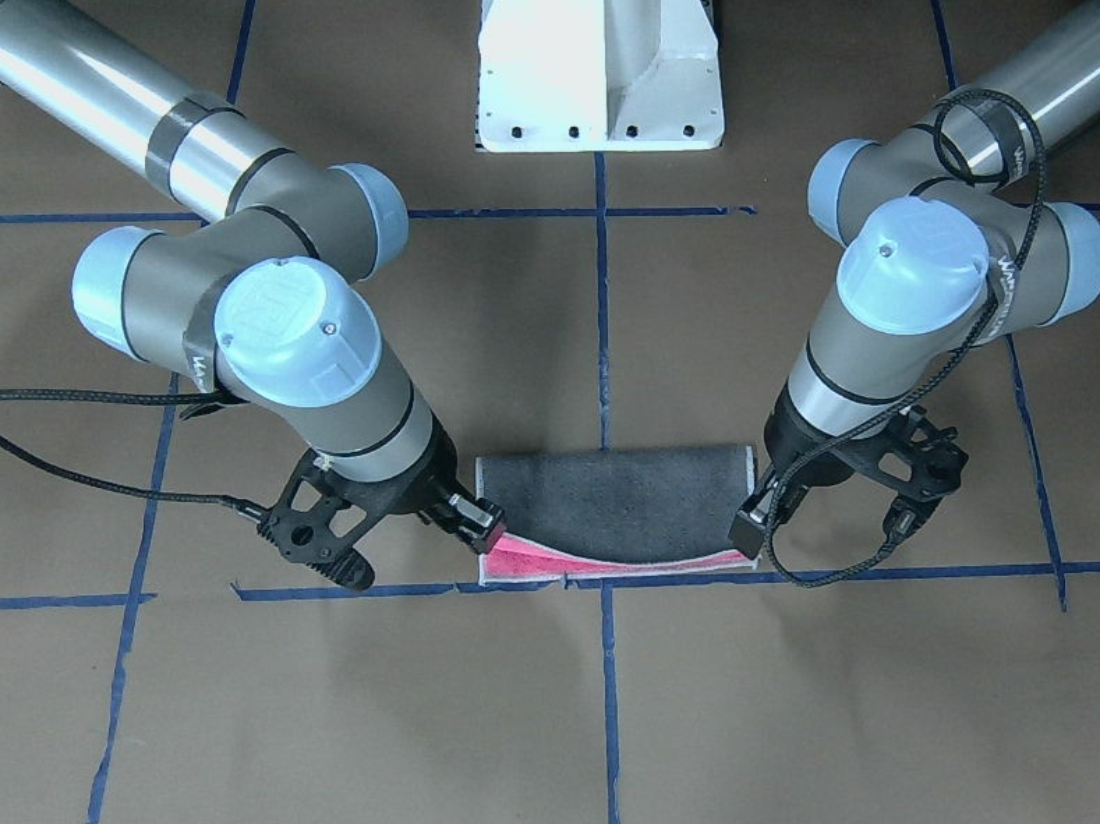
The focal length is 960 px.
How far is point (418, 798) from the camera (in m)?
0.755
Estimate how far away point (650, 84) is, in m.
1.048
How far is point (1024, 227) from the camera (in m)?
0.593
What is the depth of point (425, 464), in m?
0.649
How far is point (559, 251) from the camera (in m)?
0.967
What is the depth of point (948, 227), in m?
0.547
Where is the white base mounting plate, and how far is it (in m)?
(575, 53), 1.007 m
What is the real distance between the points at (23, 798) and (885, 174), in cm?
80.2
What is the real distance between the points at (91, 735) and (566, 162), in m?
0.688
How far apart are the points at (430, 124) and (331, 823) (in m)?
0.701
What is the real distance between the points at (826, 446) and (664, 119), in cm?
53.8
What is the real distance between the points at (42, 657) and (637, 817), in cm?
50.4
